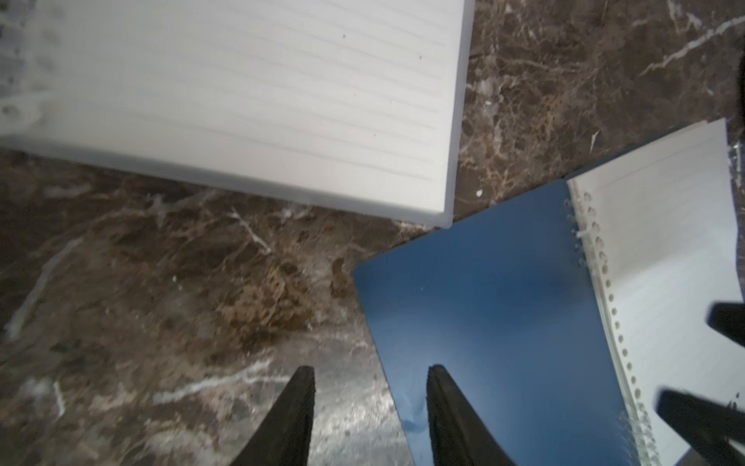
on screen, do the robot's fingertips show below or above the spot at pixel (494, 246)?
Below.

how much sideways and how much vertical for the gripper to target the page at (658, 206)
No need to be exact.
205mm right, then 20mm up.

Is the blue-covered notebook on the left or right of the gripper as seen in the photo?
Right.

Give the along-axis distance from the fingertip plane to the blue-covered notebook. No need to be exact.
65mm.

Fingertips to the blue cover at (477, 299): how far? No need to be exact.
86mm.

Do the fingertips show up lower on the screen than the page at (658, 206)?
Yes.

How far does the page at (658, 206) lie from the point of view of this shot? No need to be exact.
185mm.

